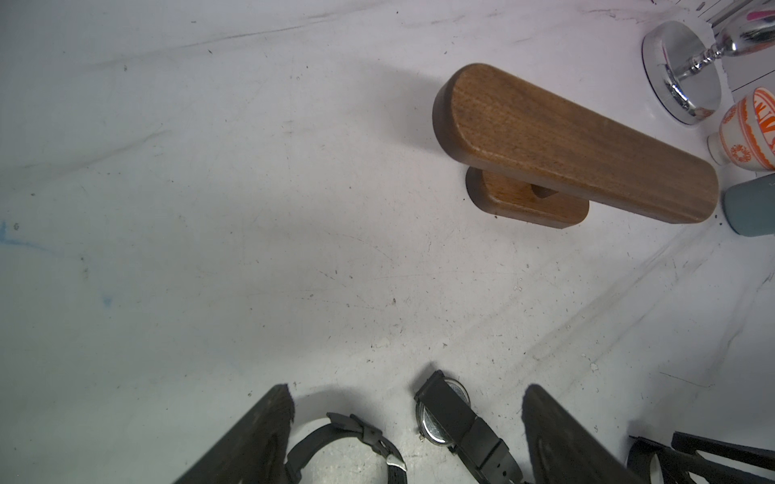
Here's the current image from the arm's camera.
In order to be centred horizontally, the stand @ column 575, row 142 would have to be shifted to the left.
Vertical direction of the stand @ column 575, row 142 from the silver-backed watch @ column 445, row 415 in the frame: up
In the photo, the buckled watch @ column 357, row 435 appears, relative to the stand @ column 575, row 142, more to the left.
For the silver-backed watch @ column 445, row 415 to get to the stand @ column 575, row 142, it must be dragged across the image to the right.
